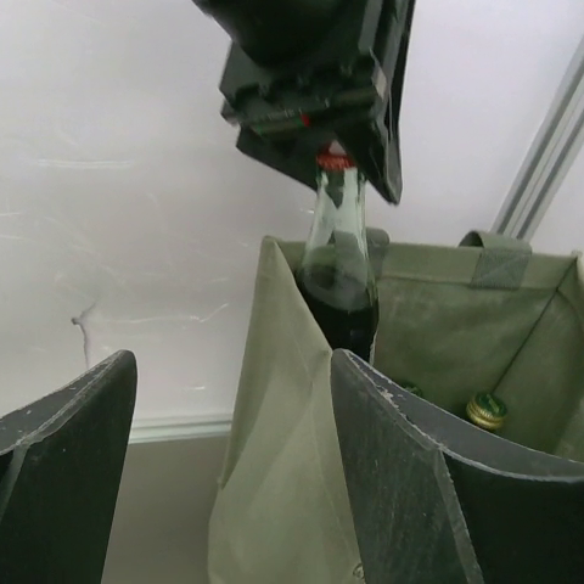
Is the fingertip distance to the bag @ x=487, y=316 shorter than 0.47 meters? Answer yes or no.
=> Yes.
